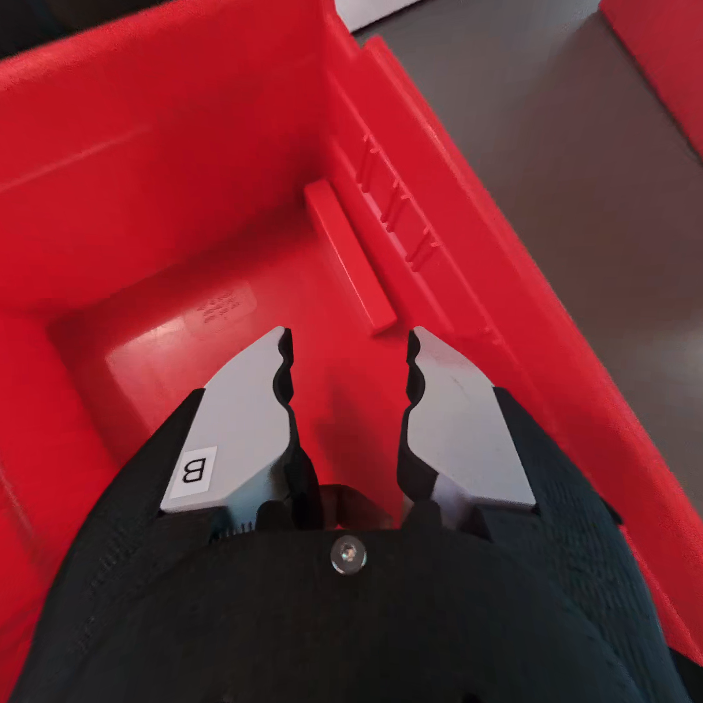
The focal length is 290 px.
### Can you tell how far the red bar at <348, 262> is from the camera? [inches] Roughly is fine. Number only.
6

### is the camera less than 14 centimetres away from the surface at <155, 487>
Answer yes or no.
Yes.

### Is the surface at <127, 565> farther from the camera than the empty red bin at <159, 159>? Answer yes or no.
No.

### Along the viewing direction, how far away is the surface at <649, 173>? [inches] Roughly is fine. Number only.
9

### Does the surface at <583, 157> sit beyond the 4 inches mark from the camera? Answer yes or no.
Yes.

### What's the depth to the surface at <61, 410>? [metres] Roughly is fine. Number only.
0.15

